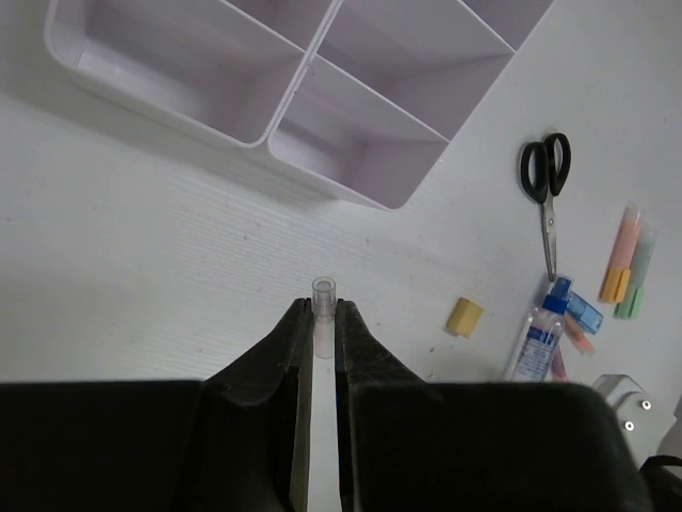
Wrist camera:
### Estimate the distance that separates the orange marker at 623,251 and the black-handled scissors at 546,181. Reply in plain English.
In the real scene, the orange marker at 623,251 and the black-handled scissors at 546,181 are separated by 175 millimetres, point to point.

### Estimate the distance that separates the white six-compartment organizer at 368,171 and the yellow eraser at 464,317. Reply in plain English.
In the real scene, the white six-compartment organizer at 368,171 and the yellow eraser at 464,317 are separated by 173 millimetres, point to point.

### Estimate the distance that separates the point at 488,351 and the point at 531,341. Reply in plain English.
In the real scene, the point at 488,351 and the point at 531,341 are separated by 50 millimetres, point to point.

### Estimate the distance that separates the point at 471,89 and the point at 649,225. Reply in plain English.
In the real scene, the point at 471,89 and the point at 649,225 are separated by 429 millimetres, point to point.

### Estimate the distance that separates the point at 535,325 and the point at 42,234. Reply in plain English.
In the real scene, the point at 535,325 and the point at 42,234 are separated by 435 millimetres, point to point.

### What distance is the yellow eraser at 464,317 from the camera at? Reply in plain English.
The yellow eraser at 464,317 is at a depth of 385 millimetres.

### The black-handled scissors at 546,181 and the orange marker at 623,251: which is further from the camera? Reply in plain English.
Of the black-handled scissors at 546,181 and the orange marker at 623,251, the more remote from the camera is the orange marker.

